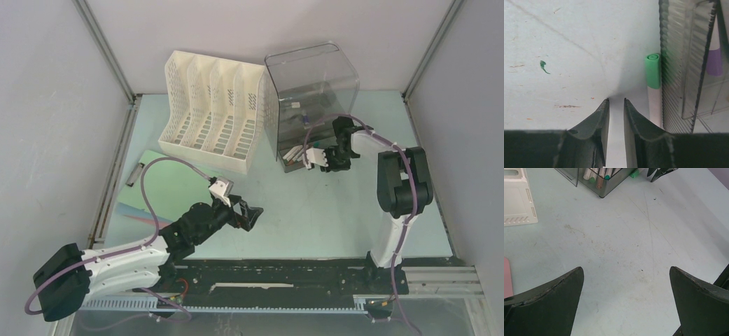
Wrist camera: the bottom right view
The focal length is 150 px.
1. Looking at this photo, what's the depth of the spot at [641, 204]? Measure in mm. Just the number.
371
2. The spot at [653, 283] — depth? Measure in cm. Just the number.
28.5
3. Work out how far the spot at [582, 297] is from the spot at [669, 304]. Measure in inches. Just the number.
6.2
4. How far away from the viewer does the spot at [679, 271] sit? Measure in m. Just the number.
0.120
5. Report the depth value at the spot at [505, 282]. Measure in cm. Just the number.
22.0
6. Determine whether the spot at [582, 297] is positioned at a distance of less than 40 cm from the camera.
yes
